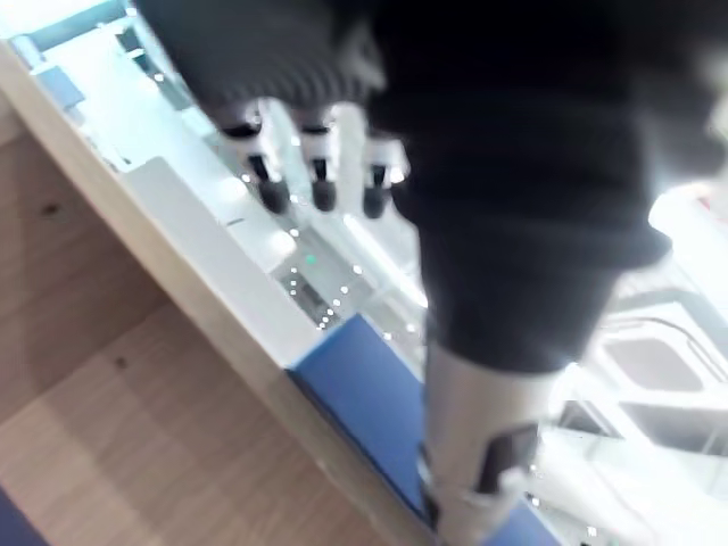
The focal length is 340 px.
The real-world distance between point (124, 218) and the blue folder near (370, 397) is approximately 12.8 cm.
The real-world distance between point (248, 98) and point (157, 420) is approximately 38.9 cm.
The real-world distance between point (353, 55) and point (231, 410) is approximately 39.2 cm.
